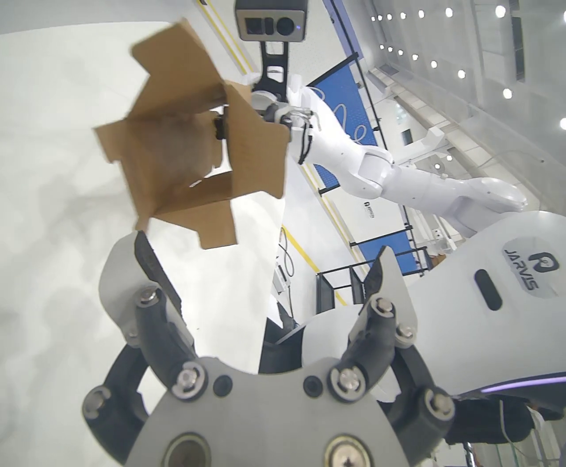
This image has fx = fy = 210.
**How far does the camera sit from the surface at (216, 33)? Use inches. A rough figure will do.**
85 inches

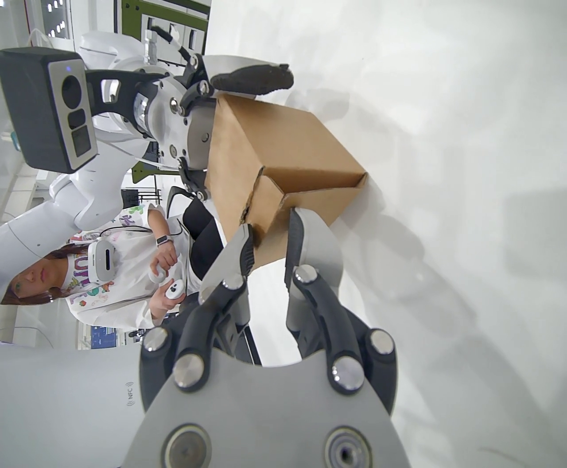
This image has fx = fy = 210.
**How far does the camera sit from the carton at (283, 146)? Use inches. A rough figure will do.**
5 inches

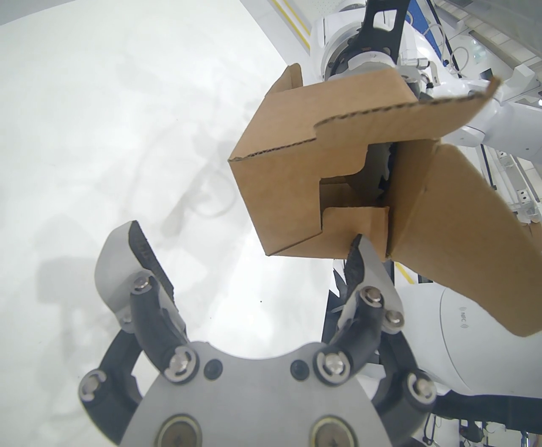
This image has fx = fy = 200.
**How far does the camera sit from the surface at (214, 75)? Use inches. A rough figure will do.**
13 inches

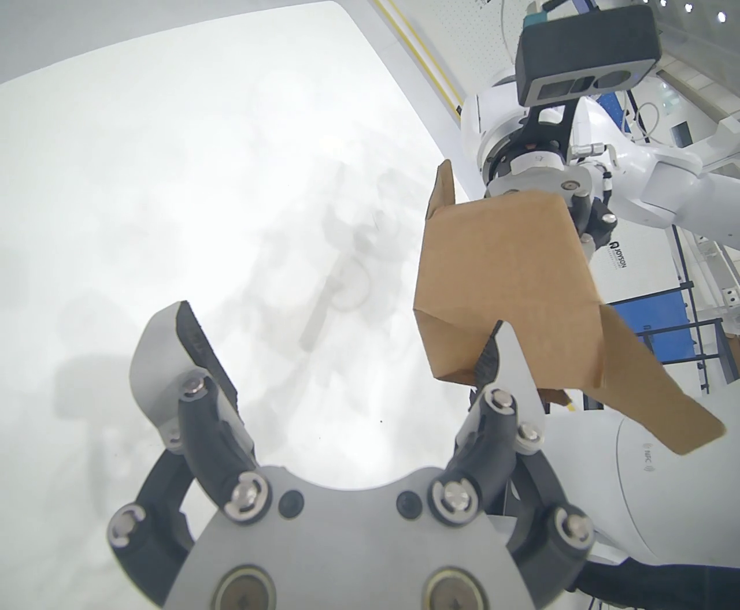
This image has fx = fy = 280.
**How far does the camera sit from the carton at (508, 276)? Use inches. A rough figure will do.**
5 inches

